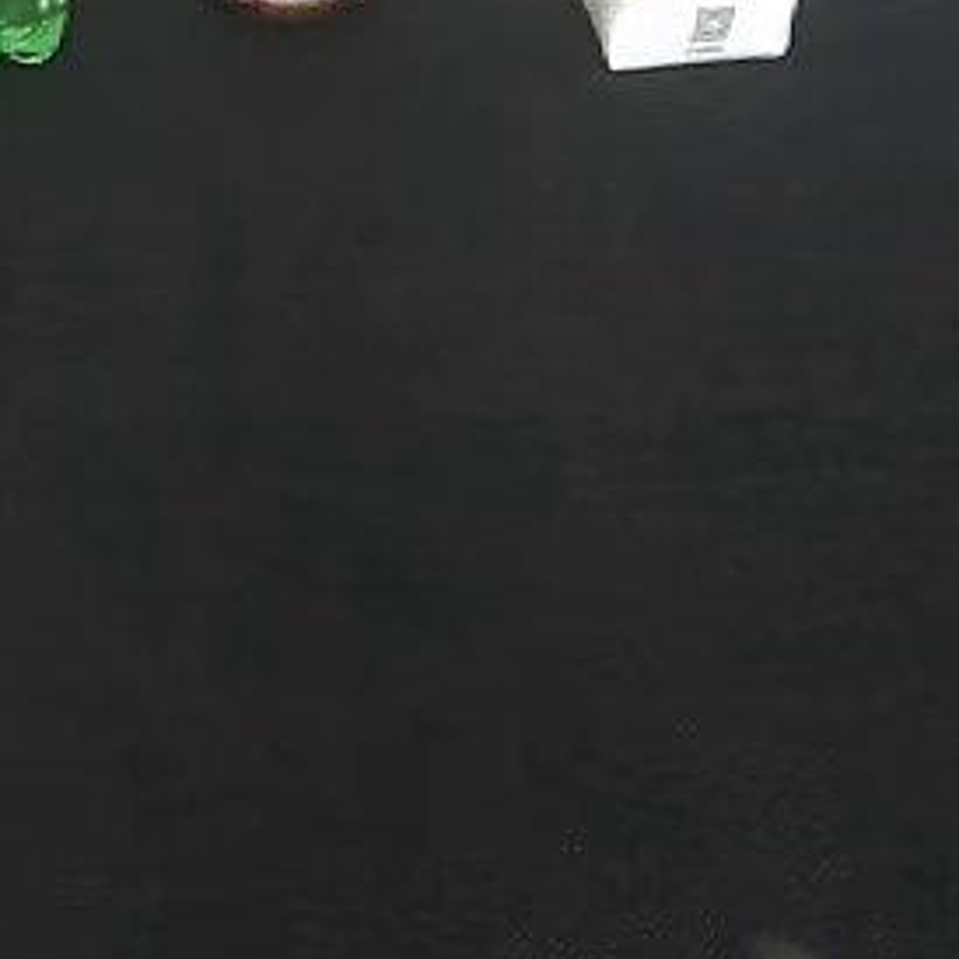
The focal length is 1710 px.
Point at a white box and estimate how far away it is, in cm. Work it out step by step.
Location: (666, 12)
Edges: (593, 14), (792, 14)
Size in the image = 792 − 593 = 199 px
Actual size ≈ 5.1 cm
Distance = focal length × actual size ÷ size in the image = 1710 × 5.1 ÷ 199 = 43.8 cm
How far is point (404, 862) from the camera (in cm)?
30.7
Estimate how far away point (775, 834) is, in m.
0.309
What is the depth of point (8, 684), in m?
0.333
